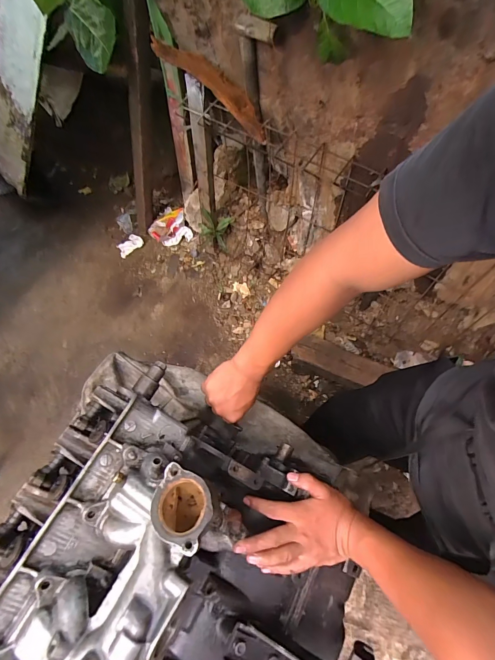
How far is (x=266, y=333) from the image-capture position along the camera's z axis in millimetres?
435

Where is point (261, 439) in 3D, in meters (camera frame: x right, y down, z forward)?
(0.028, 0.221, 0.669)

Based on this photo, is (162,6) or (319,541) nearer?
(319,541)

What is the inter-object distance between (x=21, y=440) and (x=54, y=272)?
711 millimetres

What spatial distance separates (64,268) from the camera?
148.3 centimetres

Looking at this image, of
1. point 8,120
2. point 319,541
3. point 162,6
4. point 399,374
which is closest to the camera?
point 319,541

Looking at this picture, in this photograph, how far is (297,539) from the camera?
16.17 inches

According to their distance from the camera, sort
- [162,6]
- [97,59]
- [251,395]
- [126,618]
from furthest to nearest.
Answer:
1. [97,59]
2. [162,6]
3. [251,395]
4. [126,618]

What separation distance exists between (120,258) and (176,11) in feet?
3.101

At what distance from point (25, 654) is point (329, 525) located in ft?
1.102

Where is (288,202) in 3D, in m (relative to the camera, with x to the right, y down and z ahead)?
(0.140, -0.432, 1.127)

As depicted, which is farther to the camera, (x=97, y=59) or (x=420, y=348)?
(x=420, y=348)

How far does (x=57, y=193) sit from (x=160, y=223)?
21.07 inches

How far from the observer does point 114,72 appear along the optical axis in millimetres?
1169

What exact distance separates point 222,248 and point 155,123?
21.37 inches

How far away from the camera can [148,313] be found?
138.5 cm

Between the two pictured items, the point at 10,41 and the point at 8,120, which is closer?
the point at 10,41

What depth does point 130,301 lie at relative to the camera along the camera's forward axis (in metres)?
1.404

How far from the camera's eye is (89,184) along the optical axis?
165.4cm

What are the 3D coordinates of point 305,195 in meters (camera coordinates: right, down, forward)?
(0.184, -0.431, 1.063)

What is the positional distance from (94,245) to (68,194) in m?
0.312

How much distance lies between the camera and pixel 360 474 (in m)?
0.629

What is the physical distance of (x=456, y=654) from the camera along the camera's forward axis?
9.40 inches
